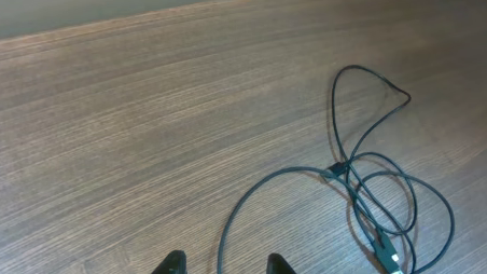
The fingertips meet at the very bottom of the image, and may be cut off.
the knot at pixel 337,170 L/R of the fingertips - right
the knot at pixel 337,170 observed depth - 42.6 cm
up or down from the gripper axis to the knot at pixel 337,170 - down
